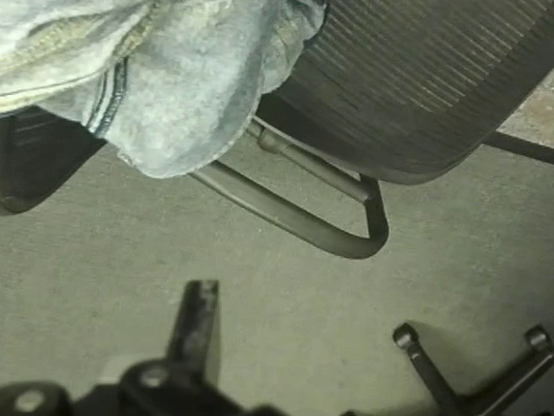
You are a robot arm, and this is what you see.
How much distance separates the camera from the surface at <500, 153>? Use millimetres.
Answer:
1557 millimetres or so.
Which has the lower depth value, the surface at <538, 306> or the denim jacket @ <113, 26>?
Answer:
The denim jacket @ <113, 26> is the nearer one.
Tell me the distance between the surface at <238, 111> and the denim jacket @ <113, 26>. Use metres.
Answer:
They're about 0.151 metres apart.
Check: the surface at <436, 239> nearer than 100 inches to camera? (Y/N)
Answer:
Y
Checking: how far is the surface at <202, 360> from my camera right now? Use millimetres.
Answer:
About 127 millimetres from the camera.
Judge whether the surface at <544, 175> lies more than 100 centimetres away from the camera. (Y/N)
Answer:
Y
